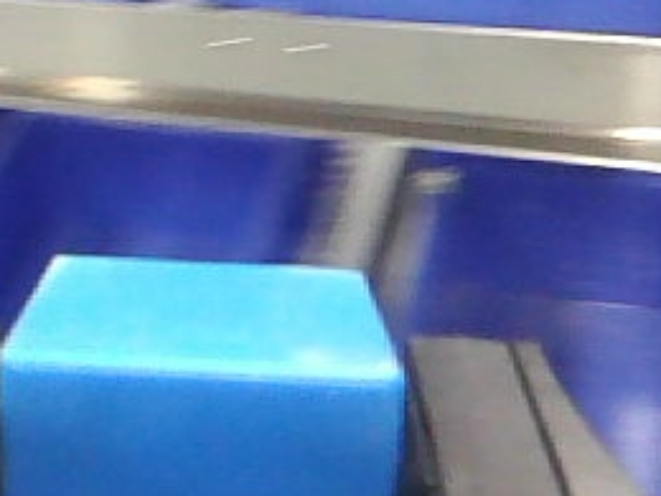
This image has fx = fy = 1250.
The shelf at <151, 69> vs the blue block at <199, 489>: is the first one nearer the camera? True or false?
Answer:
false
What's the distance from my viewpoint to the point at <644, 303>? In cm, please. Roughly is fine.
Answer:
137 centimetres
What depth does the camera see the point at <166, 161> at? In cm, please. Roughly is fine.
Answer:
138 centimetres
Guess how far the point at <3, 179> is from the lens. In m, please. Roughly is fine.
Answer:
1.34 metres
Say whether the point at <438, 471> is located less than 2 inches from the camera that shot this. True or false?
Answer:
false
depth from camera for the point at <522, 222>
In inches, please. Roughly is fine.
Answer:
53 inches
